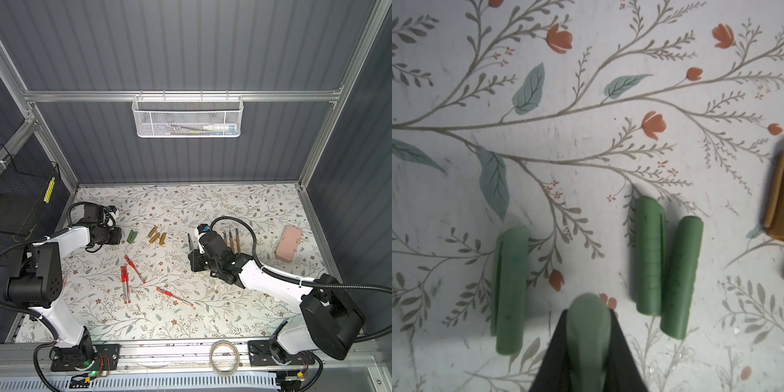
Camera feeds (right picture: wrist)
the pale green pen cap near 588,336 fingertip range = 0.023 m
